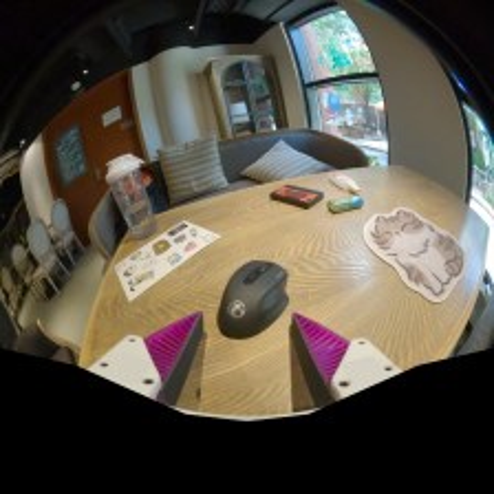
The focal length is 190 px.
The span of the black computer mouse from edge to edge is 7 centimeters.
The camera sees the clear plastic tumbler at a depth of 35 centimeters.
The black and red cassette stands 2 centimeters high.
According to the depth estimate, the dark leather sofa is 99 centimeters from the camera.
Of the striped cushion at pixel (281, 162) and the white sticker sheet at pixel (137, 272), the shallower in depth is the white sticker sheet.
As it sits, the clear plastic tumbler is 21 centimeters tall.
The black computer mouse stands 4 centimeters high.
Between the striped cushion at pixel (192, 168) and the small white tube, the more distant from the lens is the striped cushion.
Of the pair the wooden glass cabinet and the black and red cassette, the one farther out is the wooden glass cabinet.
